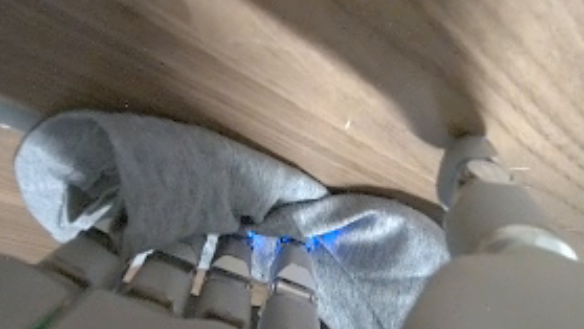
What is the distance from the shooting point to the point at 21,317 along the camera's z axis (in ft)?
0.207

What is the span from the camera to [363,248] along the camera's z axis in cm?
15.0

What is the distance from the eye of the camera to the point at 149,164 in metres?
0.107

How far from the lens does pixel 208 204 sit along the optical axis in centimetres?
11.8

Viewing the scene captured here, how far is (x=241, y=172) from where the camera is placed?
4.80 inches

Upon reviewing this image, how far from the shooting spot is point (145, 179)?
0.107 metres

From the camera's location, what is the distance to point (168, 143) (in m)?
0.110

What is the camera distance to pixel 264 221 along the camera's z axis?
0.136 metres
